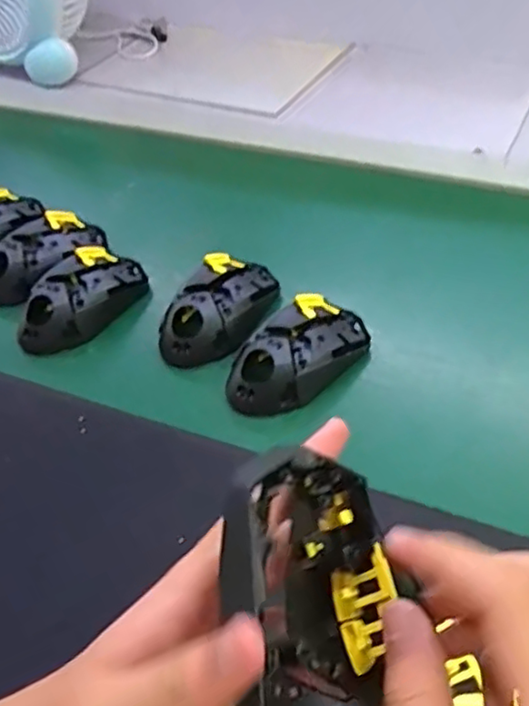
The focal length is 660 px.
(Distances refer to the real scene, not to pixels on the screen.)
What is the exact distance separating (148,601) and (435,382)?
58.7 cm

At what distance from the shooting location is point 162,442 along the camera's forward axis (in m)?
0.453

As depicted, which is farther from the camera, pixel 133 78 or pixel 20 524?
pixel 133 78

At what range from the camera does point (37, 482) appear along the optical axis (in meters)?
0.450

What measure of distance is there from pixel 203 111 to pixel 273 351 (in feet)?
1.610

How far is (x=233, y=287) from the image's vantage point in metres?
0.527

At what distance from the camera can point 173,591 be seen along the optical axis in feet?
0.714

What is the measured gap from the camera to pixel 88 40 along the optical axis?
0.967 m

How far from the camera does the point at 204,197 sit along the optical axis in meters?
0.690

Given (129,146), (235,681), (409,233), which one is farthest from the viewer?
(129,146)

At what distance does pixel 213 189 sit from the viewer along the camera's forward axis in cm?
68.7

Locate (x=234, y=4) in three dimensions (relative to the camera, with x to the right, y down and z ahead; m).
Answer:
(-0.042, -0.536, 1.083)

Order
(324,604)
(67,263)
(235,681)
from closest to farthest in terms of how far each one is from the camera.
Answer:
1. (235,681)
2. (324,604)
3. (67,263)

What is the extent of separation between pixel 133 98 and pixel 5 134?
0.524ft

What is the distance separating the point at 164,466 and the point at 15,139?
0.556 metres

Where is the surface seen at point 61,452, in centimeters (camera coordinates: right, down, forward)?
(-13.8, 7.0, 46.0)

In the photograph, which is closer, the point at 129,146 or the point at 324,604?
the point at 324,604

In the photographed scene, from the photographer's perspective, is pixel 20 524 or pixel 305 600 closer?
pixel 305 600

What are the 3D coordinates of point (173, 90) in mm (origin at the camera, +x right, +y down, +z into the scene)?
(-114, -332, 889)

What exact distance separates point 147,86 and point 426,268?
46.4 cm

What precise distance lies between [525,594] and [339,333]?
1.051 ft

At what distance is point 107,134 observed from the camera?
79.8 centimetres

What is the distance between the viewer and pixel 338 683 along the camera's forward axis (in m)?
0.224
